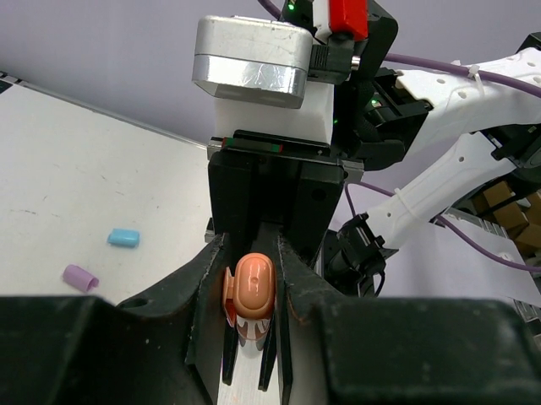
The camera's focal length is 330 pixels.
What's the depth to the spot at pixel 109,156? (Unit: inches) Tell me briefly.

In this image, the depth of the spot at pixel 109,156 is roughly 24.5 in.

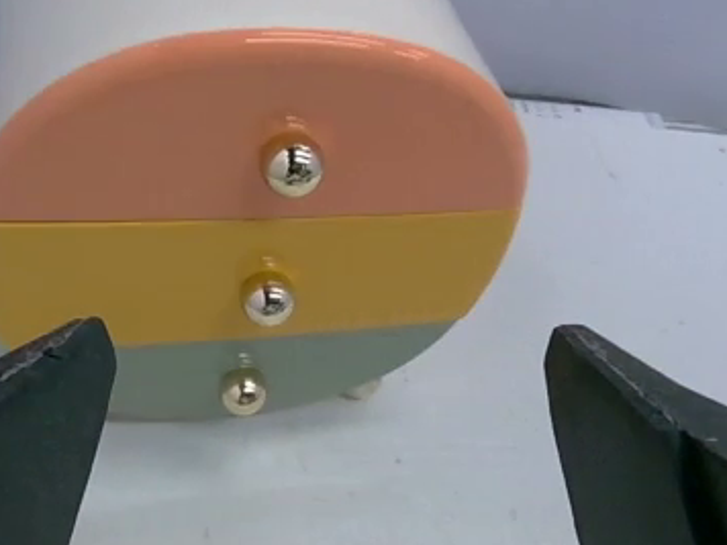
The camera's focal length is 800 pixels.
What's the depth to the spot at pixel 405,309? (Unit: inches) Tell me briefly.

In this image, the depth of the spot at pixel 405,309 is roughly 14.5 in.

